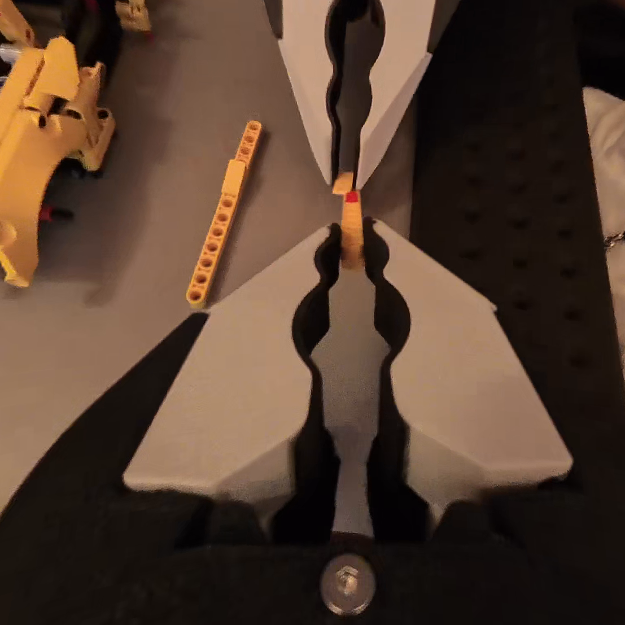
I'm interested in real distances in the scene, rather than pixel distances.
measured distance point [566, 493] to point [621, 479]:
0.9cm
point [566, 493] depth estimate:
6.2cm
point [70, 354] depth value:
19.7cm
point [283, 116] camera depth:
24.5cm
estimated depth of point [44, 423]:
18.8cm
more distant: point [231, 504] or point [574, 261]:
point [574, 261]
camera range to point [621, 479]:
6.3cm
